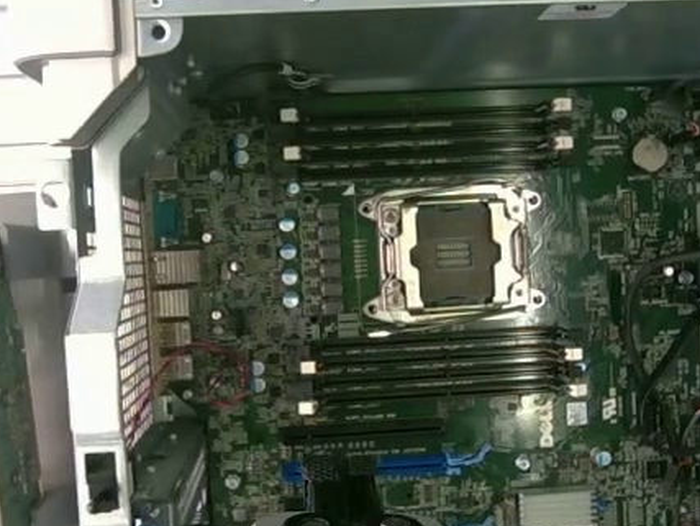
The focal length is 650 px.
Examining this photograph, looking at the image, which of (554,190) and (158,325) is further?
(554,190)

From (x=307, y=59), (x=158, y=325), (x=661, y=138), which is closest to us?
(x=307, y=59)

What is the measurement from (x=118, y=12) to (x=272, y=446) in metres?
0.241

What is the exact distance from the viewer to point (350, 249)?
1.185 feet

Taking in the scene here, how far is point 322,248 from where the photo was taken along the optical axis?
1.164ft

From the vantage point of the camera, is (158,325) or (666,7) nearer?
(666,7)

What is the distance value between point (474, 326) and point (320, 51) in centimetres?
17.4

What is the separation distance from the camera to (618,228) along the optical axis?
375 millimetres

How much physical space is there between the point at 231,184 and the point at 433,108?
0.119 metres

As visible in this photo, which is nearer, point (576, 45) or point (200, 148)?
point (576, 45)

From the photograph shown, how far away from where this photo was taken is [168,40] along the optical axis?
0.683 feet

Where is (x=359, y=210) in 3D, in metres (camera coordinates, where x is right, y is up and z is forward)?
(0.005, 0.029, 0.360)

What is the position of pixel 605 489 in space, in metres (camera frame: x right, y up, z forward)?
(0.147, -0.130, 0.374)

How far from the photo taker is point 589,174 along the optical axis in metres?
0.373

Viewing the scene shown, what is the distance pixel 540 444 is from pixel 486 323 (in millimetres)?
77

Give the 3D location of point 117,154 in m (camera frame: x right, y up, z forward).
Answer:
(-0.080, 0.037, 0.218)

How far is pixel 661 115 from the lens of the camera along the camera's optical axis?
1.236 feet

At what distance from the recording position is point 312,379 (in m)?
0.347

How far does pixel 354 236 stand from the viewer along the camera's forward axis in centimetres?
36.1

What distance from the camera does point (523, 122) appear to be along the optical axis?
1.198ft

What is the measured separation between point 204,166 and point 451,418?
198 millimetres

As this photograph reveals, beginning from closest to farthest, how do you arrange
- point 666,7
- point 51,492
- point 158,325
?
point 666,7 → point 158,325 → point 51,492

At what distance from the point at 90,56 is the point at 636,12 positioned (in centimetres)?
20.3
